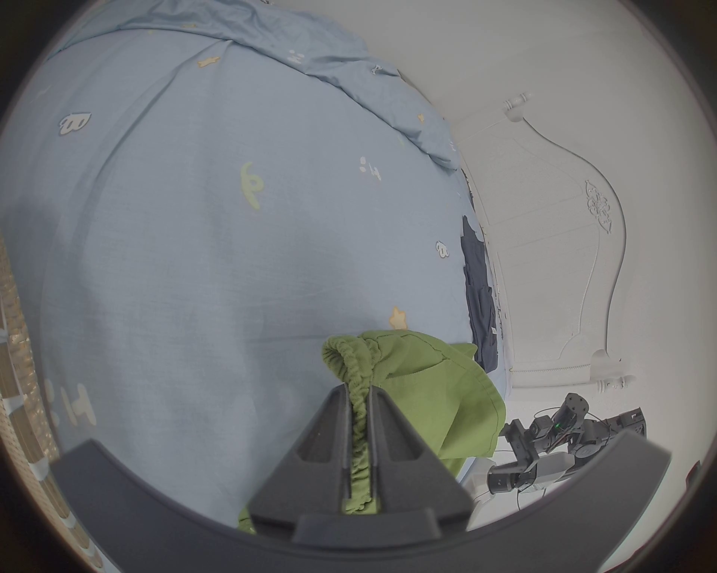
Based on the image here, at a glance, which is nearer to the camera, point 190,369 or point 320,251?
point 190,369

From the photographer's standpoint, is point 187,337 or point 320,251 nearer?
point 187,337

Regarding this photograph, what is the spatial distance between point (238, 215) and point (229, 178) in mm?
39

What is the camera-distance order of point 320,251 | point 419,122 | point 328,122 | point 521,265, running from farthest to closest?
point 521,265, point 419,122, point 328,122, point 320,251

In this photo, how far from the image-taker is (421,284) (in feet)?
1.02

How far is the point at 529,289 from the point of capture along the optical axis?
64.2cm

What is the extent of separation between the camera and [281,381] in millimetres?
140

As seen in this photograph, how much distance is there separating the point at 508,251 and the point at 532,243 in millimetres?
110

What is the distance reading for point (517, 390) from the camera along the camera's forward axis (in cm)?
63.1

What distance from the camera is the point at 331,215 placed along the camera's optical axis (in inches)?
8.33

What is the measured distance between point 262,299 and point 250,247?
45 mm

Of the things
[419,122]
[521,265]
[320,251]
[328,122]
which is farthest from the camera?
[521,265]

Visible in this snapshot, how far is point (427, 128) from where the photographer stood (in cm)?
45.5

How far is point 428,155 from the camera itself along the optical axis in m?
0.54

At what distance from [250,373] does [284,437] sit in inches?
2.49

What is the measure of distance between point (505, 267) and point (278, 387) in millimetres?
938

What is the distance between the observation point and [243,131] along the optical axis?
0.501ft

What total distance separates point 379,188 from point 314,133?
0.13 meters

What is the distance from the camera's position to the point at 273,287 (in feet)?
0.50

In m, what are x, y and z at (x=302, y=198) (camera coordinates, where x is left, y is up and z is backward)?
(0.059, 0.094, -0.190)

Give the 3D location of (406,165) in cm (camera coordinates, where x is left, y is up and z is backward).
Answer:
(-10.9, 27.7, -39.2)

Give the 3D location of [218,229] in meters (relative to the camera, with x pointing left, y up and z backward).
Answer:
(0.111, 0.046, -0.130)
